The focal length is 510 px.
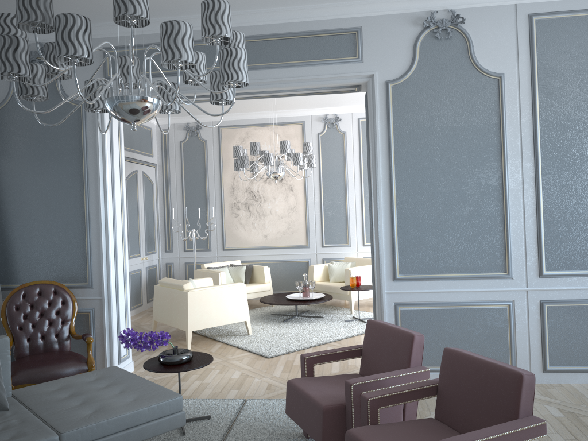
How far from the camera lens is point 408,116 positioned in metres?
3.65

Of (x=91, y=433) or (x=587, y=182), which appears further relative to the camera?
(x=587, y=182)

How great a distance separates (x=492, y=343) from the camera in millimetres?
3589

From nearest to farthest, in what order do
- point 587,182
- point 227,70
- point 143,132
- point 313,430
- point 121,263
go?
point 227,70 → point 313,430 → point 587,182 → point 121,263 → point 143,132

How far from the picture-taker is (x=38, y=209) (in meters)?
3.98

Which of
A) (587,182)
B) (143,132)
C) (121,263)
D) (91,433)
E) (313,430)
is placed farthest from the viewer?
(143,132)

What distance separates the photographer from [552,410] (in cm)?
309

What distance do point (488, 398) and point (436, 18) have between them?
268 centimetres

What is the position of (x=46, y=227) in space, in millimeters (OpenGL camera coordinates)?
(-1927, -125, -3969)

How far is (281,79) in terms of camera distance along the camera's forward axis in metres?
3.75

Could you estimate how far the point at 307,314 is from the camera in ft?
20.4

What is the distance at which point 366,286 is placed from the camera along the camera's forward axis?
5.85 meters

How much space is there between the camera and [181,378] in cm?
399

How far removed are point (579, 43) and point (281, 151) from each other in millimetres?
3022

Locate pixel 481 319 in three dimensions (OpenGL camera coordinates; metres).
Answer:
(1.32, -0.76, -3.60)

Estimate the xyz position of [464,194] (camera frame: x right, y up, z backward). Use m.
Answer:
(1.21, 0.12, -3.61)

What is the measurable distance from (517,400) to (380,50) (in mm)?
2586

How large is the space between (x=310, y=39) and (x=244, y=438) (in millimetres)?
2708

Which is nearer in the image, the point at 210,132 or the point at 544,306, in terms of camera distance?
the point at 544,306

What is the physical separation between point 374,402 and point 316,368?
198 cm

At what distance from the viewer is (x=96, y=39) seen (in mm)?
3919

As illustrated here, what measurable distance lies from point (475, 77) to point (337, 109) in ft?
12.5

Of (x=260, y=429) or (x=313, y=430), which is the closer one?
(x=313, y=430)
